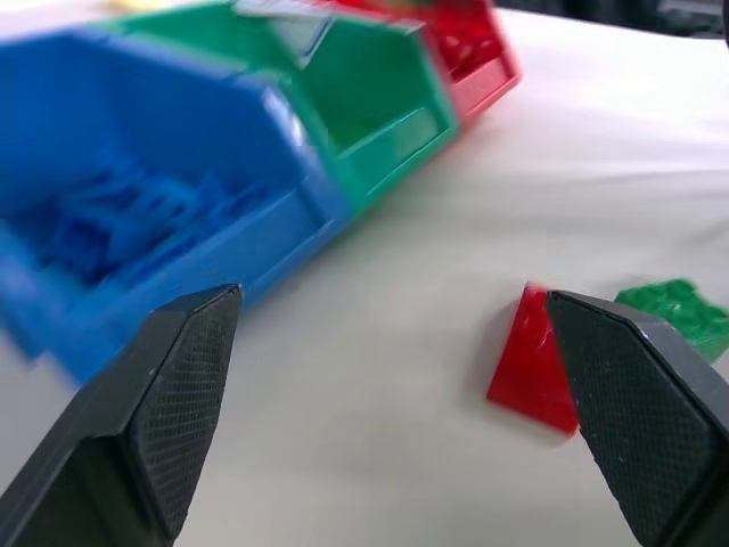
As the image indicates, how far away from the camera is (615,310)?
8.1 cm

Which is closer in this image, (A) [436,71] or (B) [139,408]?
(B) [139,408]

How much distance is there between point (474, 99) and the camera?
308 millimetres

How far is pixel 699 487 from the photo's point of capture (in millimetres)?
59

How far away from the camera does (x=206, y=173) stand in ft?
0.76

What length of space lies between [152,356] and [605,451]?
0.251 feet

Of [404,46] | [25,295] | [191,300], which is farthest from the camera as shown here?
[404,46]

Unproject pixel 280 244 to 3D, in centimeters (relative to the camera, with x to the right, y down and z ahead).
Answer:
(-3.3, -1.2, 17.9)

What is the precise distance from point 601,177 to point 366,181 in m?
0.18

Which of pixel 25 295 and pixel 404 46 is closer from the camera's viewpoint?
pixel 25 295

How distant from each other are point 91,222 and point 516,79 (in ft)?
1.07

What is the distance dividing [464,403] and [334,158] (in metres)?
0.12

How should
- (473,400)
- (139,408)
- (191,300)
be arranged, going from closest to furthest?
(139,408) < (191,300) < (473,400)

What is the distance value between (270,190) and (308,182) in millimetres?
19

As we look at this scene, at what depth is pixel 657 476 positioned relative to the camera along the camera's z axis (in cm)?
6.5

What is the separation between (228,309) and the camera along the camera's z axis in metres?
0.09

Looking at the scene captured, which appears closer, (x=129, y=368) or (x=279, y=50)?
(x=129, y=368)

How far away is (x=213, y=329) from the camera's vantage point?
0.274 ft

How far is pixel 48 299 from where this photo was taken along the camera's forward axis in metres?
0.13

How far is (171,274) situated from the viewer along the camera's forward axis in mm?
145

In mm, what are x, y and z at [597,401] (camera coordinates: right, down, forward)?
(42, 23, 80)

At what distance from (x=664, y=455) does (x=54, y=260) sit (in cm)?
22.8

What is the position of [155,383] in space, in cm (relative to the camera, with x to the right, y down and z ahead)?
(-2.9, 1.5, 6.2)
